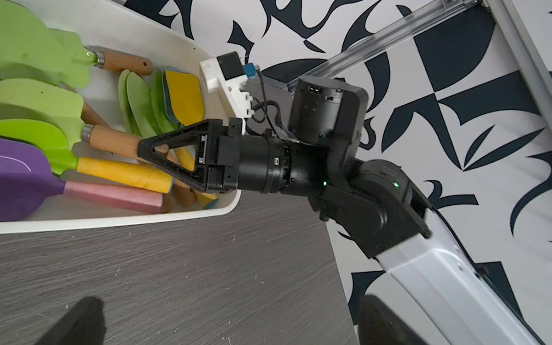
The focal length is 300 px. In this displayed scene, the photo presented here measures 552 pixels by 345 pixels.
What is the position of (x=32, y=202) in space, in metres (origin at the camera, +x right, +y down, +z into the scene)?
(-0.234, 0.028, 0.260)

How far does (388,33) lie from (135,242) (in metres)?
0.689

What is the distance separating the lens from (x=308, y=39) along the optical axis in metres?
0.686

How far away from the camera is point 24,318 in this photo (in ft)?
0.828

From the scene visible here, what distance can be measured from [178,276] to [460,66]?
0.665 meters

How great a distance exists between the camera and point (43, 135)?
0.872 feet

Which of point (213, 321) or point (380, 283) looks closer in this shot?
point (213, 321)

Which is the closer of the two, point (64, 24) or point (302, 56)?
point (64, 24)

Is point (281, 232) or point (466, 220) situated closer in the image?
point (281, 232)

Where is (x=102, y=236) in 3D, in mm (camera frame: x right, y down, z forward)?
(-199, 69, 327)

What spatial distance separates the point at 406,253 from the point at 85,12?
1.357 feet

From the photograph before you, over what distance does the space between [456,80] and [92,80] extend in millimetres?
691

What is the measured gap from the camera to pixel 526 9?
619 millimetres

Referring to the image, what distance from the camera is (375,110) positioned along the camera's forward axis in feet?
2.562

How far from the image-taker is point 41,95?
0.860 feet

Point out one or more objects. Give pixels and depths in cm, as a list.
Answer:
- storage box (61,223): 23.3 cm

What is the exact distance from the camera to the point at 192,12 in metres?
0.489

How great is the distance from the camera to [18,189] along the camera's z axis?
0.253 m
